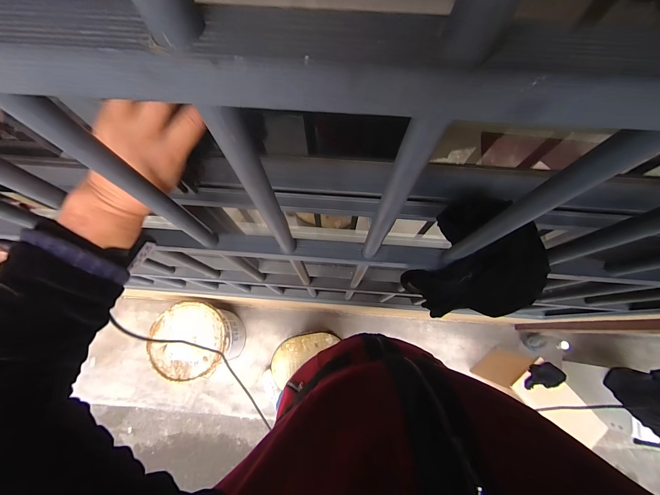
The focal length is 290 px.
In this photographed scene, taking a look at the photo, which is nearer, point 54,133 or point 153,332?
point 54,133

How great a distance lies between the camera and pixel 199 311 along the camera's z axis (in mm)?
1193

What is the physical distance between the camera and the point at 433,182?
42.2cm

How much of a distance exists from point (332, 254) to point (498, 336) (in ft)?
4.528

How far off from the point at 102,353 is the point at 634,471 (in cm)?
263.1

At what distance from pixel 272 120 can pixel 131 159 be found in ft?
1.042

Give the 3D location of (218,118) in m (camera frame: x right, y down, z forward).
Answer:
(-0.053, -0.062, 0.142)

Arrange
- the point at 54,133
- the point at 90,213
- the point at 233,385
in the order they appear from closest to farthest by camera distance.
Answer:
the point at 54,133, the point at 90,213, the point at 233,385

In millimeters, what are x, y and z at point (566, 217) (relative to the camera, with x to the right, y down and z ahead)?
(354, -45, 441)

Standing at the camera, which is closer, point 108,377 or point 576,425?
point 576,425

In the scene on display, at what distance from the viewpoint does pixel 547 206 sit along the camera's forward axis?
20.8 centimetres

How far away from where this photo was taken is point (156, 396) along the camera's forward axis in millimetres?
1463

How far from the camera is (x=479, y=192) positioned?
37.2 centimetres

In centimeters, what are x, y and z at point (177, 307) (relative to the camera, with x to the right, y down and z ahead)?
(-62.4, 24.5, 120.8)

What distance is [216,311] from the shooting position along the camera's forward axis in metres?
1.197

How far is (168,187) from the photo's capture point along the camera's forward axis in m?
0.291

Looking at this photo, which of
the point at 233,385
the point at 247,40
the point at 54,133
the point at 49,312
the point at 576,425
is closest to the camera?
the point at 247,40

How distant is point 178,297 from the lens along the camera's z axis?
61.19 inches

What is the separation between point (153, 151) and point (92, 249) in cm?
10.2

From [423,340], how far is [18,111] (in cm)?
156.4

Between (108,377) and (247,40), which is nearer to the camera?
(247,40)

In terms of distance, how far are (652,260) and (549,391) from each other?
0.957 m

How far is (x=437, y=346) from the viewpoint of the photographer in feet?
4.861
